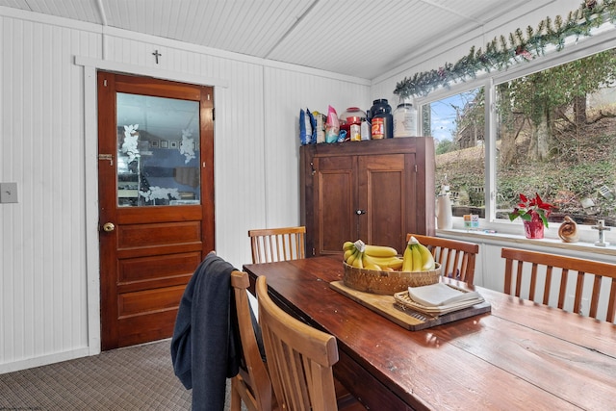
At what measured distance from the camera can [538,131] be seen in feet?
7.82

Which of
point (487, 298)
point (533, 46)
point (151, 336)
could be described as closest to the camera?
point (487, 298)

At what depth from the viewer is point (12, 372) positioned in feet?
7.36

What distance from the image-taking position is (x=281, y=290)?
1490mm

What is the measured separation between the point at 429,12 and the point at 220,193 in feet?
7.22

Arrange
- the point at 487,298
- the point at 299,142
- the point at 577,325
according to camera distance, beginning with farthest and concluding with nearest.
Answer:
the point at 299,142, the point at 487,298, the point at 577,325

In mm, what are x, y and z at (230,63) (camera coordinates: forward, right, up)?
(3020, -715, 1314)

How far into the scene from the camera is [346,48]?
9.78 ft

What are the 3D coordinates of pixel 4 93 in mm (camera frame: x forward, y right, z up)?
(2240, -2078, 764)

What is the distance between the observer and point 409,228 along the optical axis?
9.13ft

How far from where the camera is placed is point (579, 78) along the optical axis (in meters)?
2.16

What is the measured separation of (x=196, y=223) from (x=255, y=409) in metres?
1.89

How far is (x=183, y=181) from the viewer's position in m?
2.83

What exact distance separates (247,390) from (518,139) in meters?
2.53

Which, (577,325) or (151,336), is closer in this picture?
(577,325)

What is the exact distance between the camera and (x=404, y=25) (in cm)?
259

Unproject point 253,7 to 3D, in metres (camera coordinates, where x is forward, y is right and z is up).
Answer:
(2.31, -0.38, 1.40)

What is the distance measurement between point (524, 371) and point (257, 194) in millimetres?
2613

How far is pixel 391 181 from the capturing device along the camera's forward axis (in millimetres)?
2857

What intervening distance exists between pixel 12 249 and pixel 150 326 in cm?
110

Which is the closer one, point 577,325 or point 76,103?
point 577,325

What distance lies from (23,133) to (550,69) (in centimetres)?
372

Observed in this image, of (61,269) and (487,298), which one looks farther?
(61,269)
